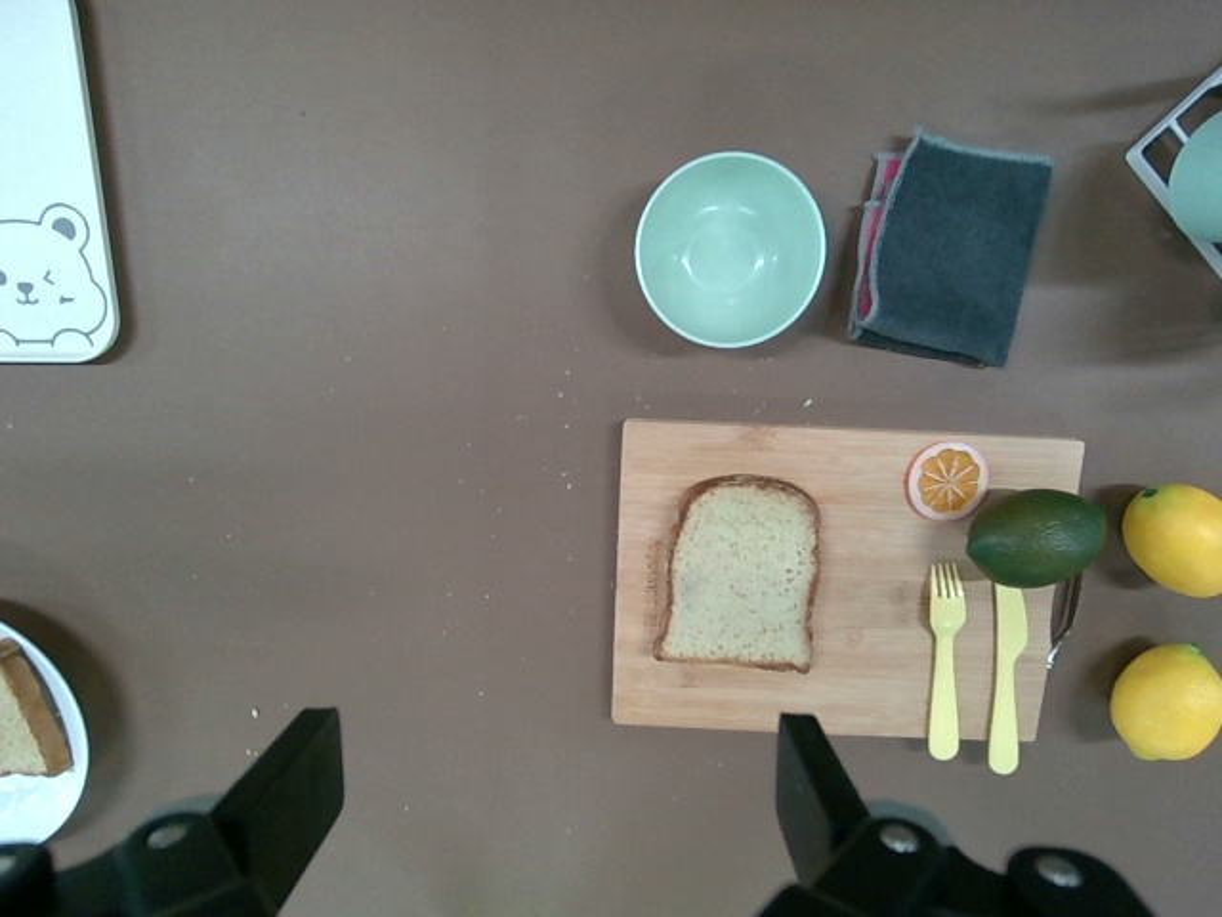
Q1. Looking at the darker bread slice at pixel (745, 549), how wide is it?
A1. roughly 0.108m

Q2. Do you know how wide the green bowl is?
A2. It's about 0.118m across.

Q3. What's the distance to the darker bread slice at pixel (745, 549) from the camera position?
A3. Somewhere near 0.536m.

